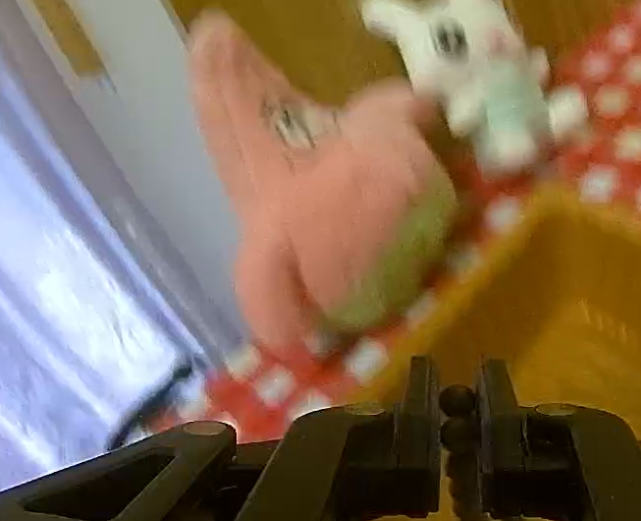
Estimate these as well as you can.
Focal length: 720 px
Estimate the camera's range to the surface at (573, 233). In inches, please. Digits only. 15.1
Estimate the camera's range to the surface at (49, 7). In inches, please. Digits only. 32.0
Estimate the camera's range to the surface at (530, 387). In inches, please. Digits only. 15.6
